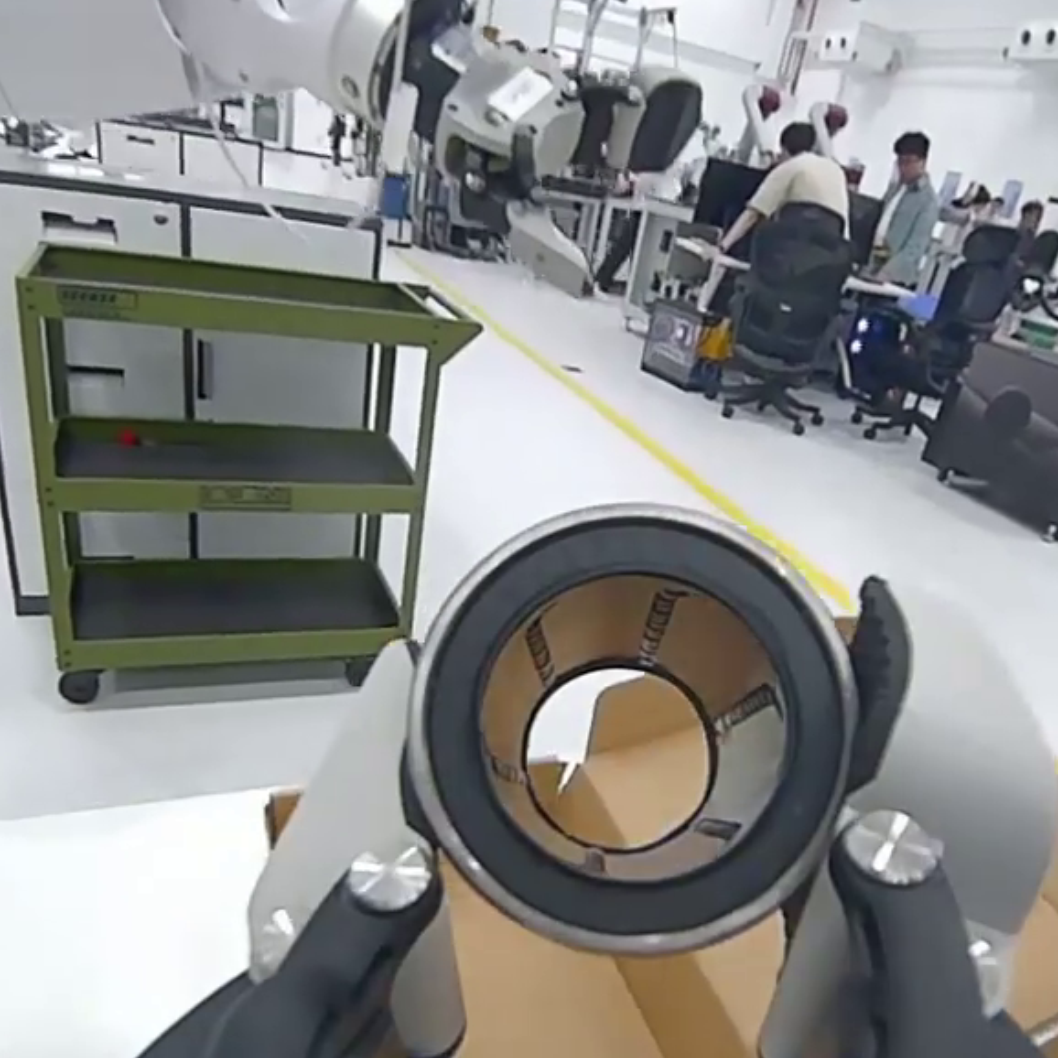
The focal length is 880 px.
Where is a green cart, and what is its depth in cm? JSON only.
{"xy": [112, 608], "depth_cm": 161.8}
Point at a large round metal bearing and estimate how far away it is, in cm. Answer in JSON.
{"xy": [674, 595], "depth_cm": 10.2}
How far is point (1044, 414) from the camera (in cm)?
296.8
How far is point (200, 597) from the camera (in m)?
1.70
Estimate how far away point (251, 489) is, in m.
1.48
